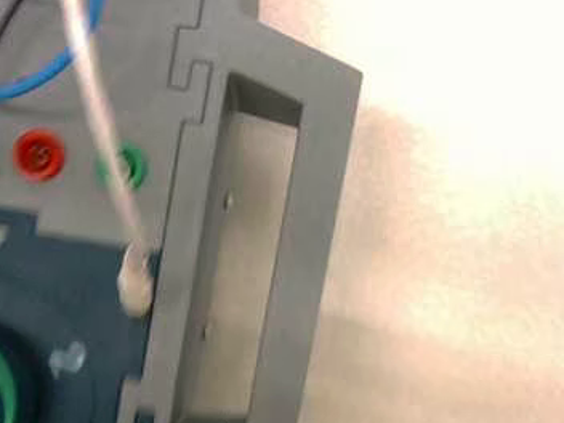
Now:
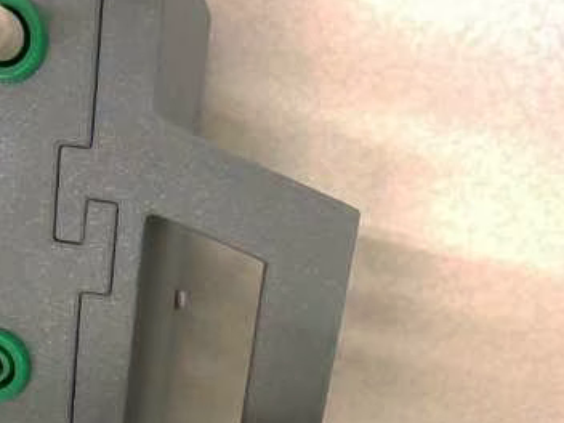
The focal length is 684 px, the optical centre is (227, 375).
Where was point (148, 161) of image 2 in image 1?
[234, 39]
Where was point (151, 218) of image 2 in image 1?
[231, 76]
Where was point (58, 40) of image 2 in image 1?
out of view
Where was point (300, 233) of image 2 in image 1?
[326, 86]
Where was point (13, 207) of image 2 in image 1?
[146, 66]
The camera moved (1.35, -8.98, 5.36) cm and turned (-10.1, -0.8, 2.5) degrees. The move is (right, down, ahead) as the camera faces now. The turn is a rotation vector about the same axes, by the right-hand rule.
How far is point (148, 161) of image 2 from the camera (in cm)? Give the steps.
Match in image 1: (234, 39)
Lens distortion: small
With the camera's turn undone = (234, 39) rotated by (10.1, 0.8, -2.5) degrees = (226, -127)
Disparity in y = -127 - 161 = -288 px
Pixels from centre = -127 - 375 = -502 px
Depth = (focal length · move down - pixels from centre · move ahead) / disparity = (684 · (-8.98) - (-502) · 5.36) / (-288) = (-6142.32 - (-2690.72)) / (-288) = -3451.6 / (-288) = 12.0 cm
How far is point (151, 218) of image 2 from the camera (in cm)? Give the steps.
Match in image 1: (231, 76)
Lens distortion: small
With the camera's turn undone = (231, 76) rotated by (10.1, 0.8, -2.5) degrees = (224, -81)
Disparity in y = -81 - 218 = -299 px
Pixels from centre = -81 - 375 = -456 px
Depth = (focal length · move down - pixels from centre · move ahead) / disparity = (684 · (-8.98) - (-456) · 5.36) / (-299) = (-6142.32 - (-2444.16)) / (-299) = -3698.16 / (-299) = 12.4 cm
